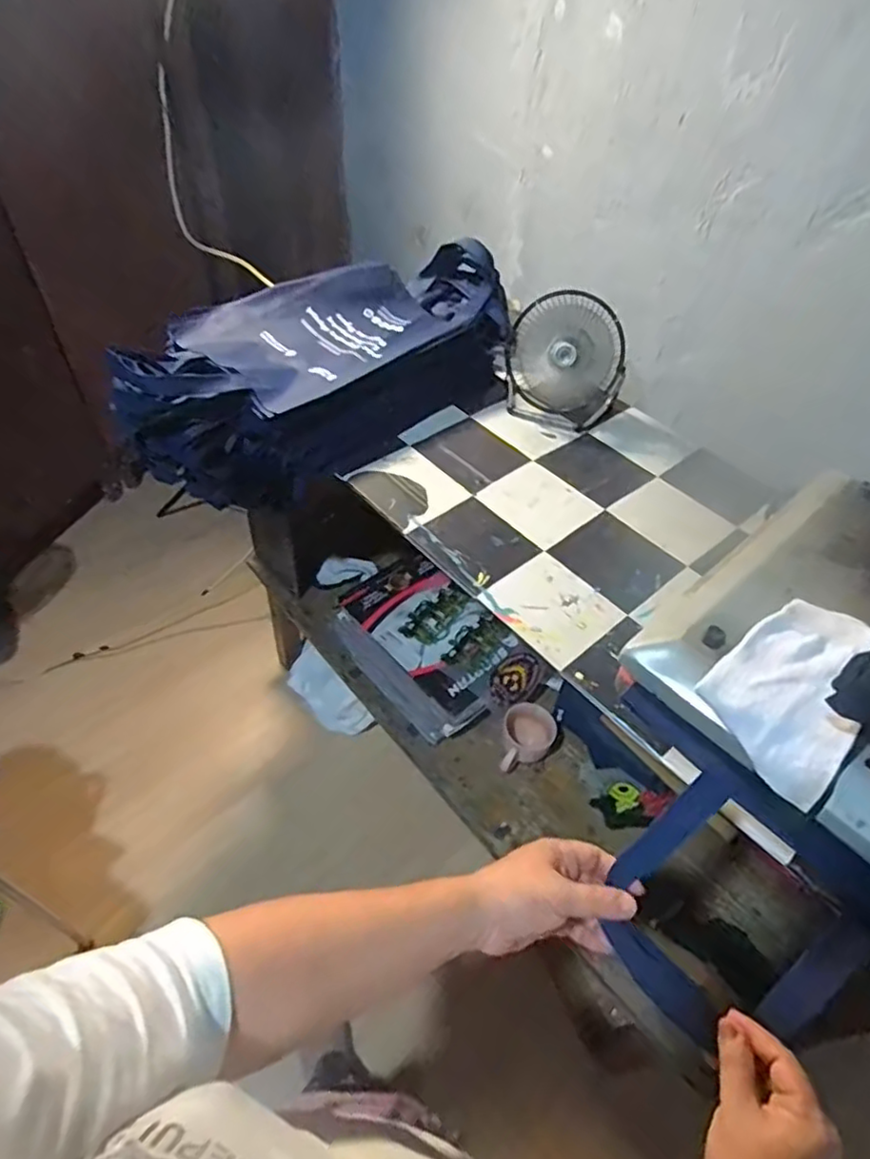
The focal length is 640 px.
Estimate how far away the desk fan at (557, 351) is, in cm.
99.8
